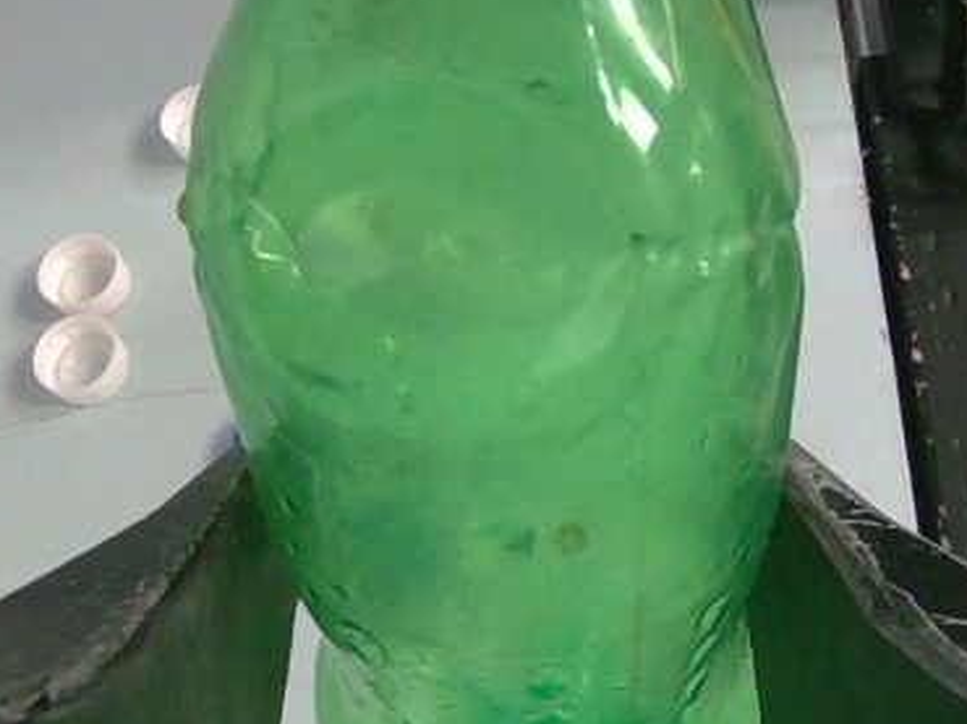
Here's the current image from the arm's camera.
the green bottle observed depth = 8.6 cm
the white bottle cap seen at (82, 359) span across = 3.1 cm
